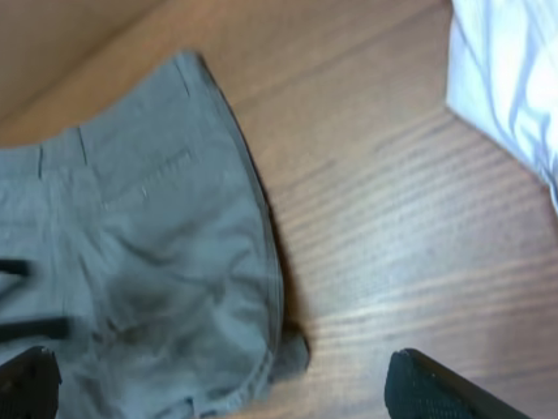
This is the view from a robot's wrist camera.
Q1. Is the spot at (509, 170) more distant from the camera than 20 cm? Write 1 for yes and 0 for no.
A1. 1

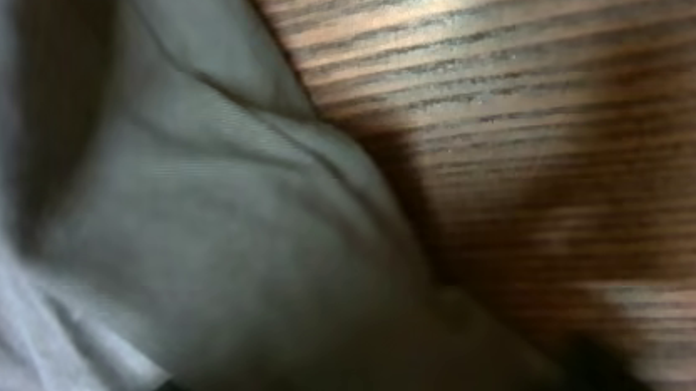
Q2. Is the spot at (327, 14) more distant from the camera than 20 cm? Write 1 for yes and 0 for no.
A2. 0

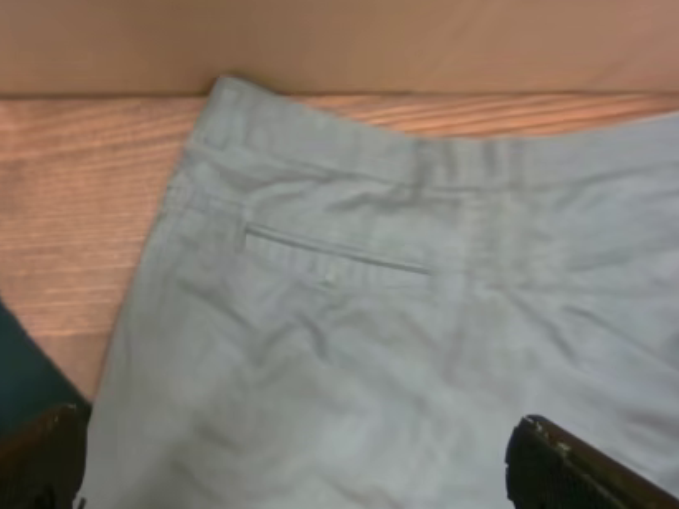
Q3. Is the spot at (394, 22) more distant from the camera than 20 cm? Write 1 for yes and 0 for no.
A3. 1

